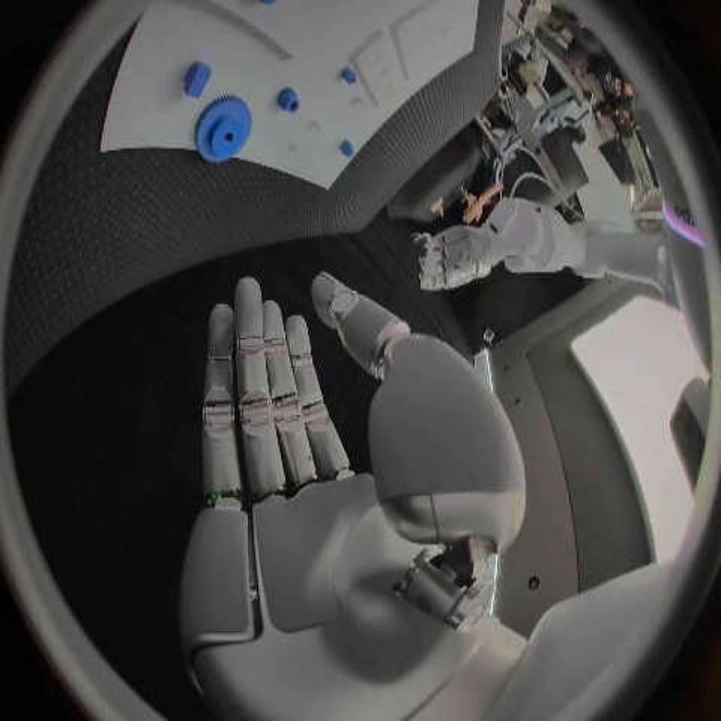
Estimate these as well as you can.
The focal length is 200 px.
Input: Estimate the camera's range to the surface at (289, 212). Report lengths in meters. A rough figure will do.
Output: About 0.35 m
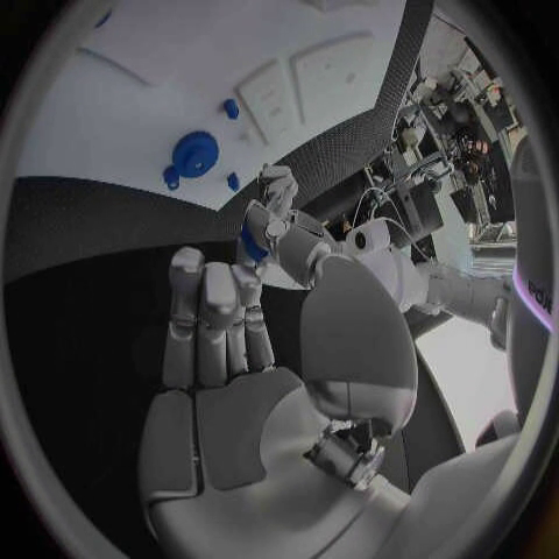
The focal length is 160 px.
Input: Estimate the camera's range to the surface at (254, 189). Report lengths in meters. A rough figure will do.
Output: About 0.34 m
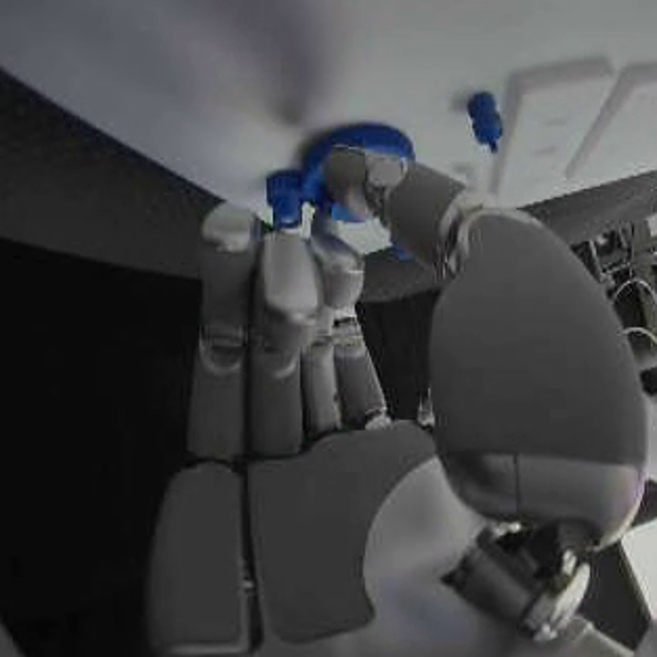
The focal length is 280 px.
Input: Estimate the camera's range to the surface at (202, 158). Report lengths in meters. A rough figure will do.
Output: About 0.12 m
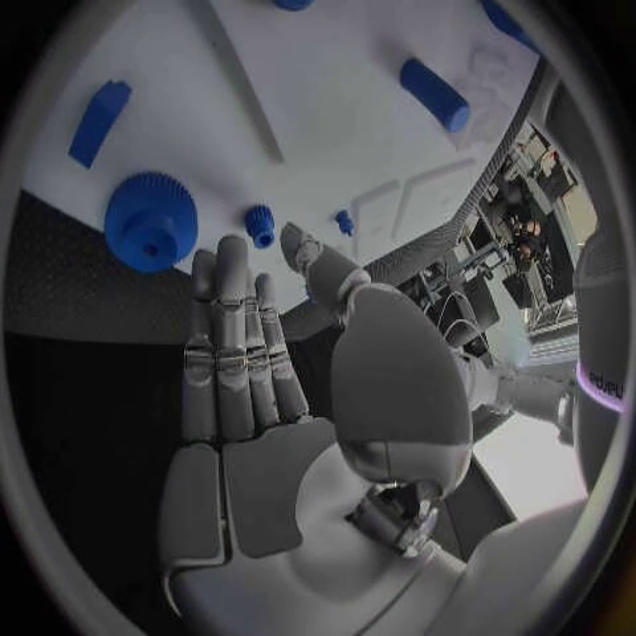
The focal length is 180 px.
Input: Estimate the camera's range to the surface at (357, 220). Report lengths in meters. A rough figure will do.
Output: About 0.17 m
